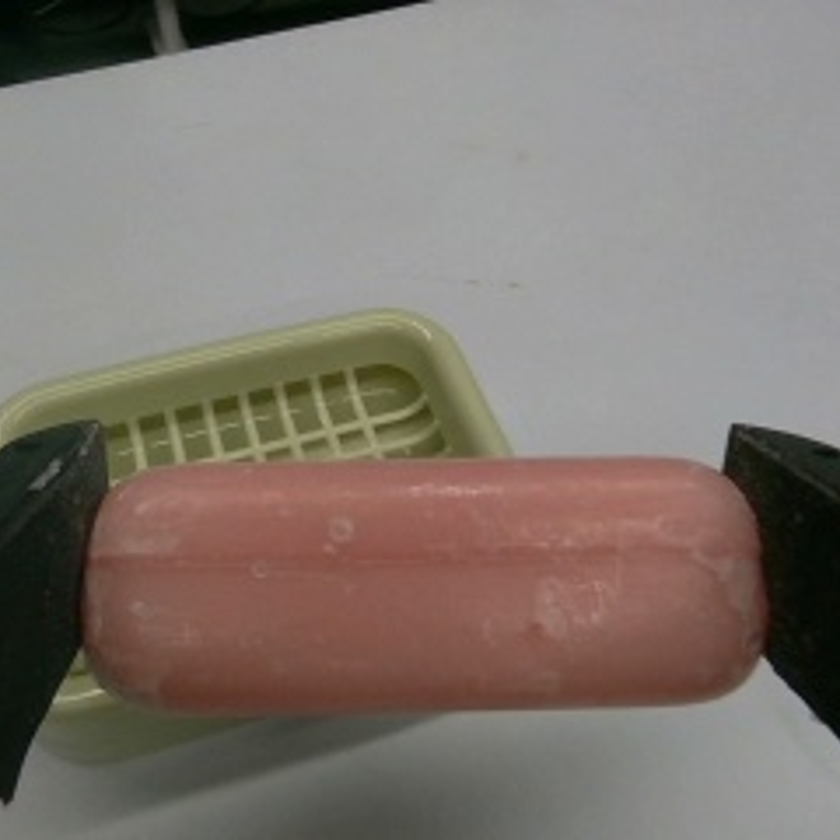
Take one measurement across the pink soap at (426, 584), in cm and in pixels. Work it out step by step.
Real size ≈ 7.3 cm
Opposite edges: (88, 593), (756, 577)
Size in the image = √((756 - 88)² + (593 - 577)²) = 668 px
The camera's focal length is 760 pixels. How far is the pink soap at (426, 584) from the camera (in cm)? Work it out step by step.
Distance from the camera = focal length × real size / size in the image = 760 × 7.3 / 668 = 8.3 cm
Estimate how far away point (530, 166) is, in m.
0.290
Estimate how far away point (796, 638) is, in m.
0.081
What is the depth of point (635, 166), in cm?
29.1
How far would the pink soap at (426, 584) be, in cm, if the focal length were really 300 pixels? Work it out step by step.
Distance from the camera = focal length × real size / size in the image = 300 × 7.3 / 668 = 3.3 cm
